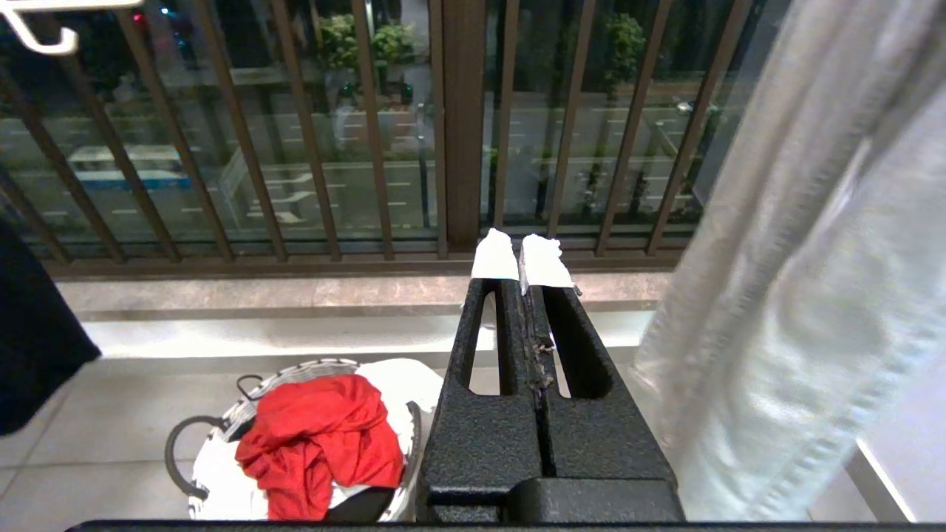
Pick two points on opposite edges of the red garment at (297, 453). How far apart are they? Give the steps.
Physical size ≈ 22.0 cm
Edge pixels: (247, 475), (386, 416)
Size in pixels = √((386 − 247)² + (475 − 416)²) = 151 px
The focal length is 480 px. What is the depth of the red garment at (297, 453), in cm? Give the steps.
Distance = focal length × physical size / size in pixels = 480 × 22.0 / 151 = 69.9 cm
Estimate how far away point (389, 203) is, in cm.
106.8
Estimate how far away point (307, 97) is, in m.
0.88
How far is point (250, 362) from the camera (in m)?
1.25
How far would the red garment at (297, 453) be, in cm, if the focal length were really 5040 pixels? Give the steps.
Distance = focal length × physical size / size in pixels = 5040 × 22.0 / 151 = 734.3 cm
